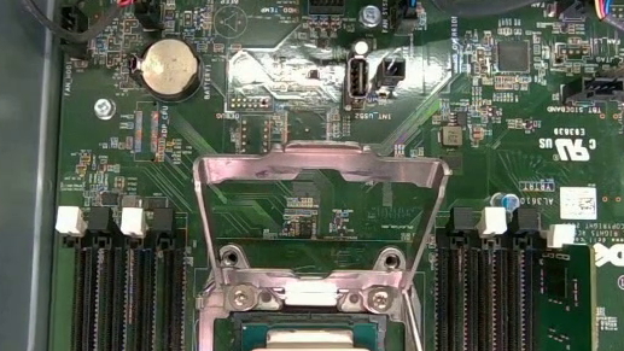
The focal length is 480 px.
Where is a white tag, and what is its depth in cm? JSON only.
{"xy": [579, 199], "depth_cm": 16.8}
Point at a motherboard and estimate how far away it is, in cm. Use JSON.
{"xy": [484, 116], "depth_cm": 17.0}
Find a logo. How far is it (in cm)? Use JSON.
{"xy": [617, 256], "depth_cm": 16.7}
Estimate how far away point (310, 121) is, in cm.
17.0
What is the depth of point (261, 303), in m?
0.16
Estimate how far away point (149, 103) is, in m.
0.17
